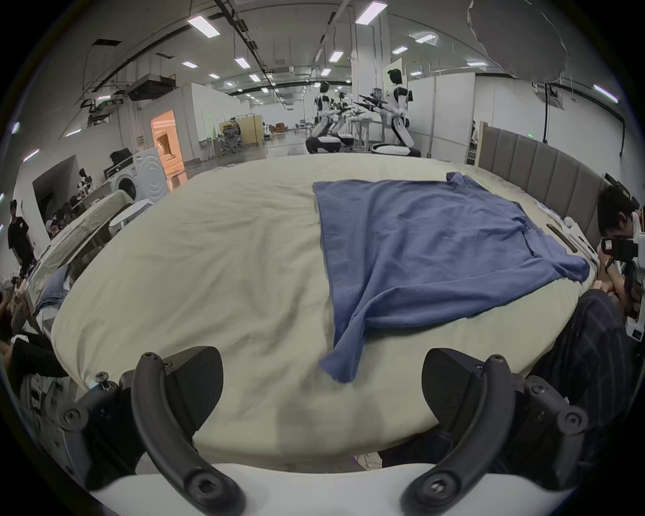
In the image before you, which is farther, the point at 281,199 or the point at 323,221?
the point at 281,199

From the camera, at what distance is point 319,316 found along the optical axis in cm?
18.6

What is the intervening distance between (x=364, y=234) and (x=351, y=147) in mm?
4884

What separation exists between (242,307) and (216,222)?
25.6cm

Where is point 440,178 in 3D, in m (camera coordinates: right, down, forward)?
(0.455, -0.313, 0.609)

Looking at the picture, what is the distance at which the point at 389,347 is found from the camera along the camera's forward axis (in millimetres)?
156

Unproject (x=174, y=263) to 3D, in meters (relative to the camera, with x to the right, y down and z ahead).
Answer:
(-0.252, 0.008, 0.261)

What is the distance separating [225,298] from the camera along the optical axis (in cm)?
20.5

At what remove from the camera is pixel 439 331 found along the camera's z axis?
0.532 ft

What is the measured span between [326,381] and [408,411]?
0.072 m

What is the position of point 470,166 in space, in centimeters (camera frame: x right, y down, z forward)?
(103.7, -64.9, 97.8)

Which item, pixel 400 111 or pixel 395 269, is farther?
pixel 400 111

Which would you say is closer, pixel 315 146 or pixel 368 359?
pixel 368 359

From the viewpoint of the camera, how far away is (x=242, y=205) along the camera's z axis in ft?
1.388

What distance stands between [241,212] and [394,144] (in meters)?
2.937

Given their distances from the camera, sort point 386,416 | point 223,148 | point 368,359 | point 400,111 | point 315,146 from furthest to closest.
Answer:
point 223,148 > point 315,146 > point 400,111 > point 368,359 > point 386,416

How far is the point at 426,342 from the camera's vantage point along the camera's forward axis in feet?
0.509

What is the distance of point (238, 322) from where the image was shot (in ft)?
0.590

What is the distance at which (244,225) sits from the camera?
0.340m

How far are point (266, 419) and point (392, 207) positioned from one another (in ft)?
1.248

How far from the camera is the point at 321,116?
3.140 m

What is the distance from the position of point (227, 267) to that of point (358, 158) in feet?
2.802

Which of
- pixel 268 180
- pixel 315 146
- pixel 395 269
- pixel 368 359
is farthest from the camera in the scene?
pixel 315 146
